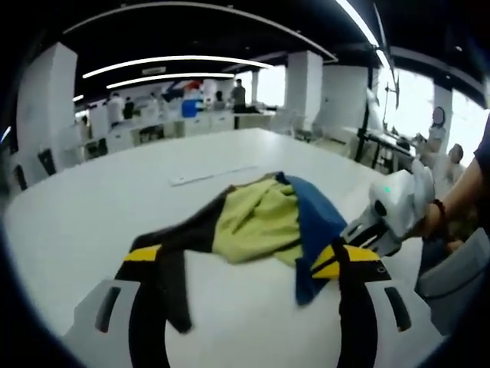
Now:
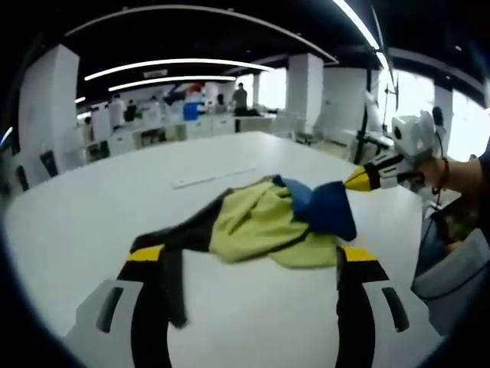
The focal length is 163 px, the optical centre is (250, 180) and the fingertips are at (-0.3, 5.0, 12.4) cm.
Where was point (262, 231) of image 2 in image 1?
[267, 230]
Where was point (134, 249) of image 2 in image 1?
[132, 249]
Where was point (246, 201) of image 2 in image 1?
[250, 199]
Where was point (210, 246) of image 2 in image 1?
[213, 246]
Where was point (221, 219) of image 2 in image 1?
[224, 218]
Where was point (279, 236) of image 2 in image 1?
[284, 235]
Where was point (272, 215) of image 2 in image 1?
[277, 213]
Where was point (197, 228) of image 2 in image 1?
[199, 227]
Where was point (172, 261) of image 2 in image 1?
[173, 262]
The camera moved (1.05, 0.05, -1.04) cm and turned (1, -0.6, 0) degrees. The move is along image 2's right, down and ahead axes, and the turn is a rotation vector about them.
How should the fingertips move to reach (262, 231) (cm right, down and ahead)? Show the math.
Match in image 1: (267, 230)
Lens distortion: small
Without the rotation = (267, 230) rotated by (-1, 0.6, 0) degrees = (269, 233)
Parallax in x = 269 − 262 = 7 px, too small to triangulate
Depth ≈ 29.7 cm
Right of the camera ≈ 2.1 cm
Down from the camera ≈ 9.7 cm
Offset = (right, down, depth) − fingertips = (2.1, 9.7, 29.7) − (-0.3, 5.0, 12.4) = (2.4, 4.7, 17.3) cm
Would the fingertips close on that exact spot? no
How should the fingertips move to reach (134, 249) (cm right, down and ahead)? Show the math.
Match in image 1: (132, 249)
Lens distortion: too large to triangulate
Depth ≈ 20.1 cm
Right of the camera ≈ -19.3 cm
Down from the camera ≈ 11.4 cm
Offset = (right, down, depth) − fingertips = (-19.3, 11.4, 20.1) − (-0.3, 5.0, 12.4) = (-19.0, 6.4, 7.7) cm
Would the fingertips close on that exact spot? no
